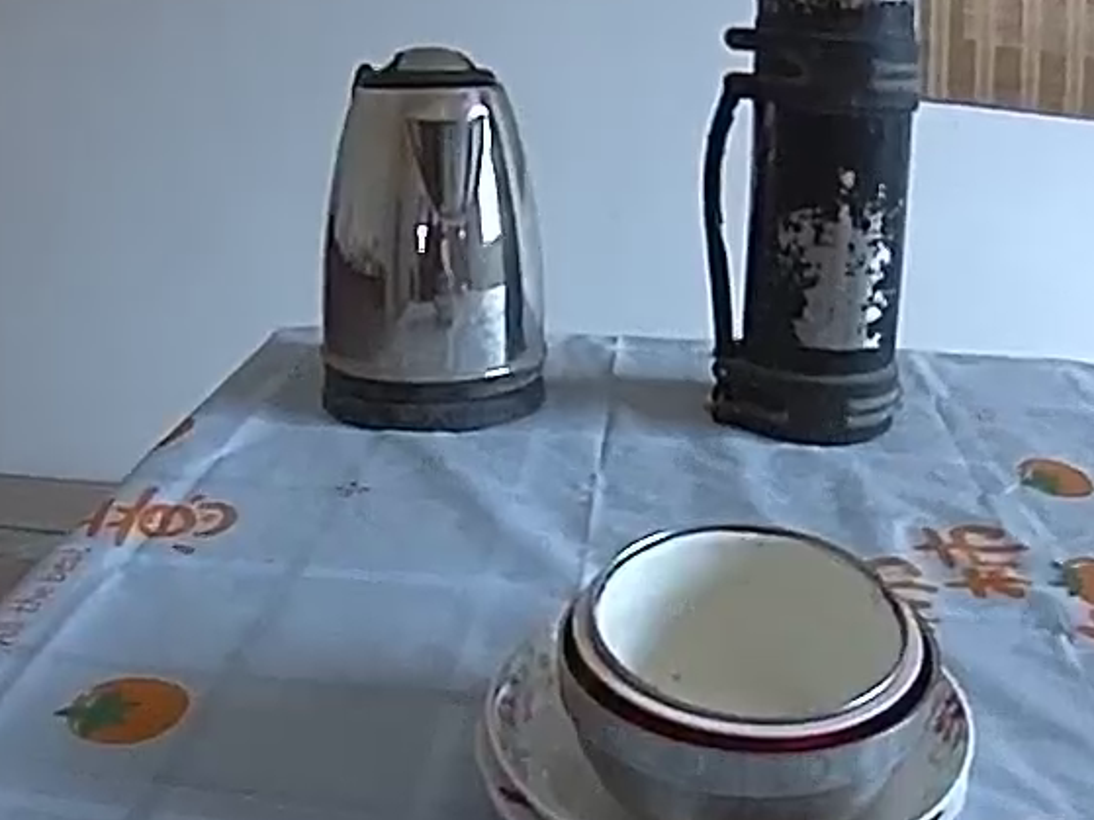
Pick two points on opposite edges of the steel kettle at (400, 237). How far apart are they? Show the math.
Physical span ≈ 14.7 cm
Opposite edges: (323, 237), (537, 237)
Span in pixels = 537 − 323 = 214 px
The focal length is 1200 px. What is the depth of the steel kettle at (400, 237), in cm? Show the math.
Depth = focal length × physical span / span in pixels = 1200 × 14.7 / 214 = 82.4 cm
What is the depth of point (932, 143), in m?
1.916
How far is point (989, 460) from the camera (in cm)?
75.4
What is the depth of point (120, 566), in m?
0.628
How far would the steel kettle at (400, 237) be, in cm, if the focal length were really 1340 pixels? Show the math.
Depth = focal length × physical span / span in pixels = 1340 × 14.7 / 214 = 92.0 cm
